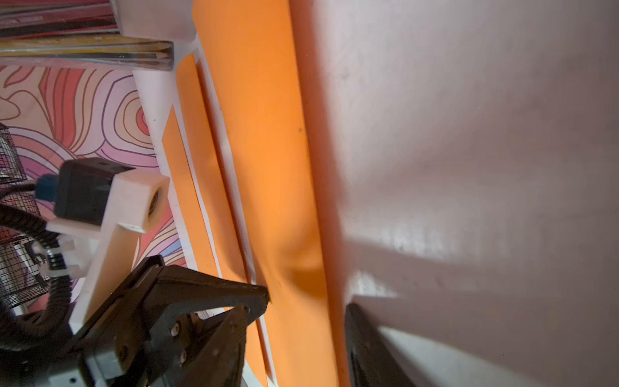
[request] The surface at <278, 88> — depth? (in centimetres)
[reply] 8.4cm
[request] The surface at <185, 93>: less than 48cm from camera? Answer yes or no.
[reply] Yes
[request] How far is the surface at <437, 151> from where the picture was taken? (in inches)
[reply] 2.1in
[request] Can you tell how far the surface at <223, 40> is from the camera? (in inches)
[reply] 4.3in
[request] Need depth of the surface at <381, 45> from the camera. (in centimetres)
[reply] 5.6cm
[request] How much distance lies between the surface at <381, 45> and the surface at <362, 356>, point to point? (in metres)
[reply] 0.087m
